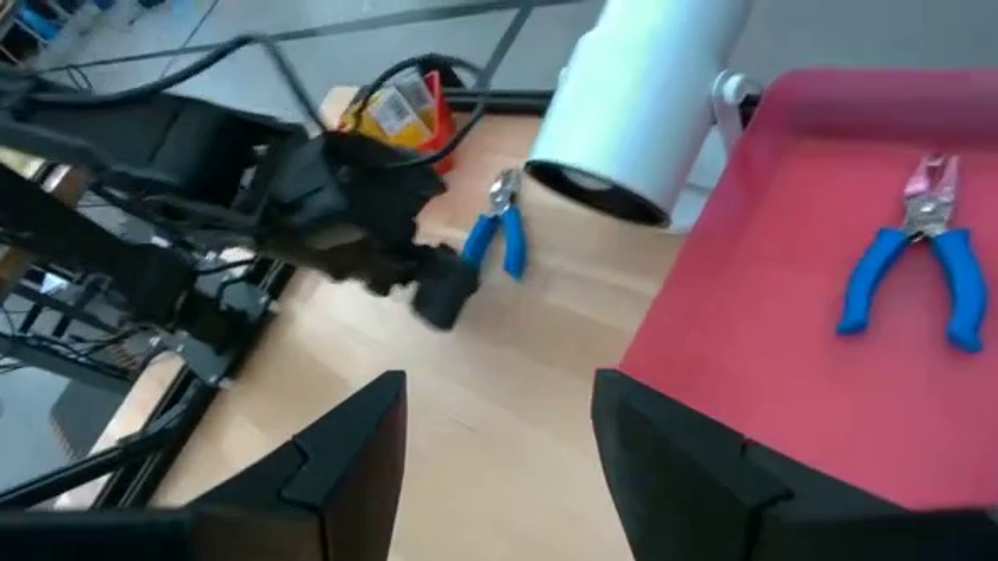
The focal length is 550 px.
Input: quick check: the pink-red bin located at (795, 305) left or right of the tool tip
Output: right
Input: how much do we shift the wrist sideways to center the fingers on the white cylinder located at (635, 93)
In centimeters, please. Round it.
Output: 10 right
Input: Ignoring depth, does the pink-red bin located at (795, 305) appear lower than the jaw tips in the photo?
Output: no
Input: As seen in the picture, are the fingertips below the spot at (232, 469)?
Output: no
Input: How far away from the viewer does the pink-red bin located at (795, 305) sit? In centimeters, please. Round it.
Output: 36
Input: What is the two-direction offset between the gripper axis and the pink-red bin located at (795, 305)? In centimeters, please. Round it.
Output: 21 right, 7 down
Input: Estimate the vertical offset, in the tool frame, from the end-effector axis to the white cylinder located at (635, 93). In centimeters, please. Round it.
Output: 6 up
